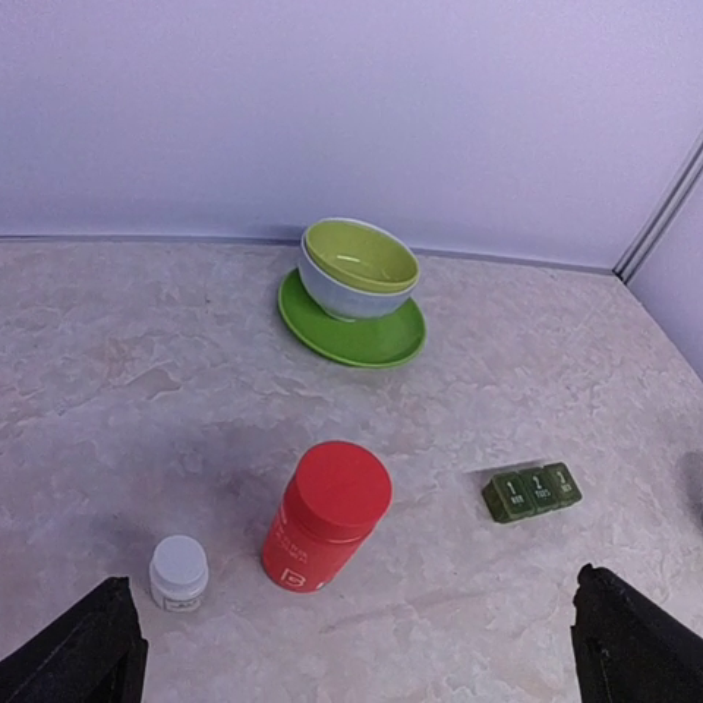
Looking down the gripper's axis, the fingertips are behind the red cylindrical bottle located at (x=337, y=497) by 13.1 cm.
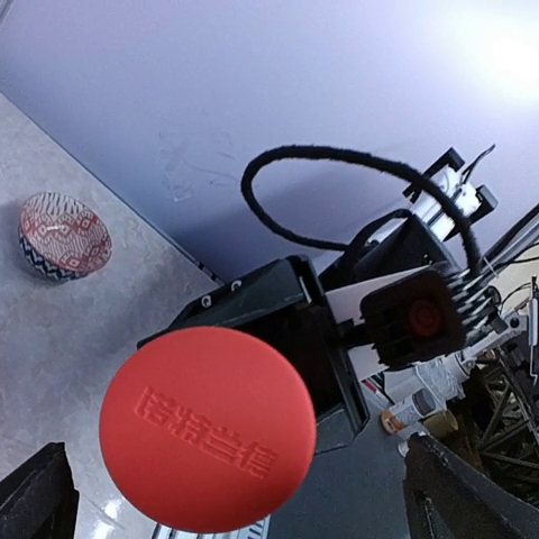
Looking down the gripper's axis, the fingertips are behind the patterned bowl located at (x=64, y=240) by 36.8 cm.
